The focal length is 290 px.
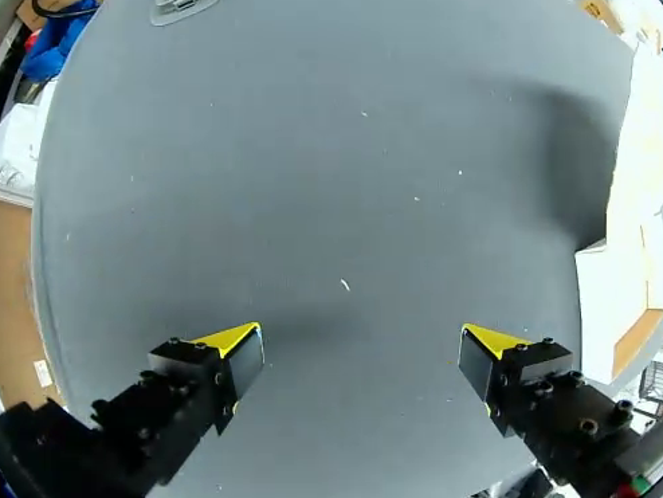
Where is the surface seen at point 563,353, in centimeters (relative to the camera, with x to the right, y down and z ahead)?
(6.5, 3.2, 5.7)

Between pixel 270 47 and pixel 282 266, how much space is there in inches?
6.56

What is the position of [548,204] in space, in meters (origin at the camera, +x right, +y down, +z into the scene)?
(0.184, -0.035, 0.189)

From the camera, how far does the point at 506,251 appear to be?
18.4 centimetres

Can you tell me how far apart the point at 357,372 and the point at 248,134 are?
172 mm

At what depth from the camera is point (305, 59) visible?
17.8cm

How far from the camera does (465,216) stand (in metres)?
0.182

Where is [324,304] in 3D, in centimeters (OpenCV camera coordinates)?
(-0.5, 3.4, 17.4)

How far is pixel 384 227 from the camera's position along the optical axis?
7.00 inches

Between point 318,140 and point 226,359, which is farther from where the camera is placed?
point 318,140

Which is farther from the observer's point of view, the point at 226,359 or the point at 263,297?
the point at 263,297

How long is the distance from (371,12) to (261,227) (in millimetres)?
208

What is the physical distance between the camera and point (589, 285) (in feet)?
0.581

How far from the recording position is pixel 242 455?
16.5cm

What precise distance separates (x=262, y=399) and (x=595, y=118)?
443 millimetres

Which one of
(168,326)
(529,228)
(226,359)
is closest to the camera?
(226,359)

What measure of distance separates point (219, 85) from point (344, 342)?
0.658 feet

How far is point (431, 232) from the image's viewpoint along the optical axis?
0.590 ft

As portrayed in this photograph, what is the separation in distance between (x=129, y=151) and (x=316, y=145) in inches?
5.71

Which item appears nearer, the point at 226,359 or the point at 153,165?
the point at 226,359

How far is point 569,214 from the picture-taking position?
0.625 feet

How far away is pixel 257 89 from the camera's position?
0.573ft

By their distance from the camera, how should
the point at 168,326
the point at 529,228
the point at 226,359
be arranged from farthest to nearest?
the point at 529,228, the point at 168,326, the point at 226,359
